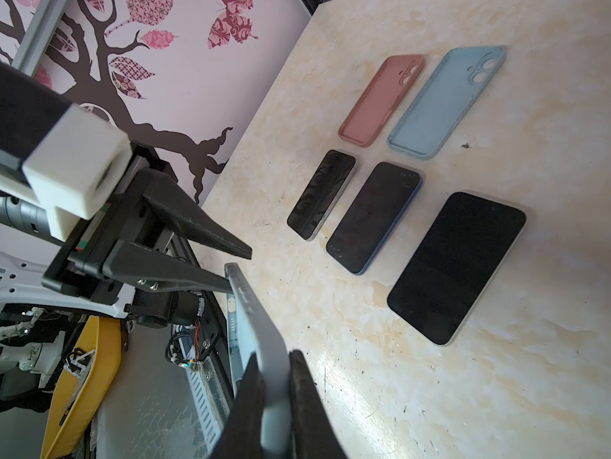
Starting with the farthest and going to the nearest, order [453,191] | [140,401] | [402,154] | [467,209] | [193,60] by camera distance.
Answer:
1. [193,60]
2. [140,401]
3. [402,154]
4. [453,191]
5. [467,209]

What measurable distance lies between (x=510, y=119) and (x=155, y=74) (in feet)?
2.269

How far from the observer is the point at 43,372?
3.144 ft

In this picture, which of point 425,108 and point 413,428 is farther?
point 425,108

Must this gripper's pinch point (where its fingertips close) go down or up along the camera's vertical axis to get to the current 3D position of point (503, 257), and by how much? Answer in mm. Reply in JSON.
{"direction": "up", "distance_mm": 22}

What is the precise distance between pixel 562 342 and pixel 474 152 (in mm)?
190

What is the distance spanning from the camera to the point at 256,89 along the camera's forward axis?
73.6 centimetres

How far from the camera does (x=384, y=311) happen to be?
1.048 ft

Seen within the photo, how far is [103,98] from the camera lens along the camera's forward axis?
53.1 cm

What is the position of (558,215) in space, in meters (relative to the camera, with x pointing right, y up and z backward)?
(0.226, 0.013, -0.261)

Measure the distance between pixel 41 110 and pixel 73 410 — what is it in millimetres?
872

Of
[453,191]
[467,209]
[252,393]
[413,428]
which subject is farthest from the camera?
[453,191]

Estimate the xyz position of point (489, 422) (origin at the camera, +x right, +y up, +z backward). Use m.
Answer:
(0.151, -0.150, -0.242)

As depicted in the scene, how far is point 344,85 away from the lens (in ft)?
1.646

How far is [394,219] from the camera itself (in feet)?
1.117

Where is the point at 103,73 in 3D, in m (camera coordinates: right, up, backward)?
(-0.455, 0.328, -0.514)

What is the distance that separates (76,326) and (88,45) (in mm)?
1090

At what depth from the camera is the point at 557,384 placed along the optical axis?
0.748 feet

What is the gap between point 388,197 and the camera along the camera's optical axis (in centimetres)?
35.5

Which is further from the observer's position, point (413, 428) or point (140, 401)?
point (140, 401)

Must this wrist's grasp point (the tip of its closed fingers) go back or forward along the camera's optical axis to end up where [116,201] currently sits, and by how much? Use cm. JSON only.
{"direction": "forward", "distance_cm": 5.8}

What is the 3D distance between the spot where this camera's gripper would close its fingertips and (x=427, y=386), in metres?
0.240

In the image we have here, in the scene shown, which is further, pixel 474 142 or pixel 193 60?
pixel 193 60

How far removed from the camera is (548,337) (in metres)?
0.239

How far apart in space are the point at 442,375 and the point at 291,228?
0.886 feet

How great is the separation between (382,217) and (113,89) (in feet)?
2.116

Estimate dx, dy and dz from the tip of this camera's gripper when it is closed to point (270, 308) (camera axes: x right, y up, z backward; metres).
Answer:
(-0.048, -0.074, -0.329)
